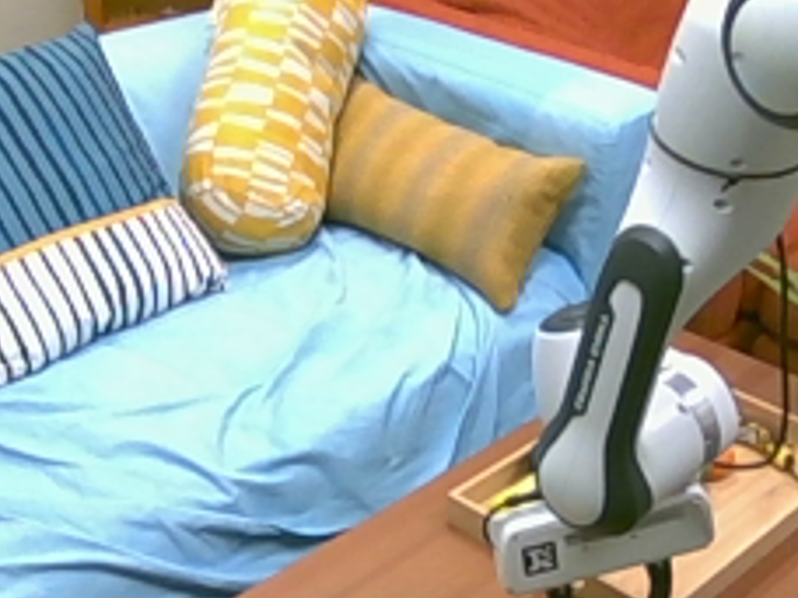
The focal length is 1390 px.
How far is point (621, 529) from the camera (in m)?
1.051
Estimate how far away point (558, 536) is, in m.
1.222
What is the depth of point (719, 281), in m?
0.948
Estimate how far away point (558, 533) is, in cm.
121.8
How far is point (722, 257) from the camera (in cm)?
93.6
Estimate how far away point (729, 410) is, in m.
1.093
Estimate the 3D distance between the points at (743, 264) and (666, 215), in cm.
6.4
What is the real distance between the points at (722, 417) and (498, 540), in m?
0.238
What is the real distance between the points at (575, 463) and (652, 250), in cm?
17.8
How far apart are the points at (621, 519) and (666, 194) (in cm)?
24.4
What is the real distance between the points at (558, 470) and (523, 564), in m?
0.192
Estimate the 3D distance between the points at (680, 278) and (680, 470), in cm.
17.7
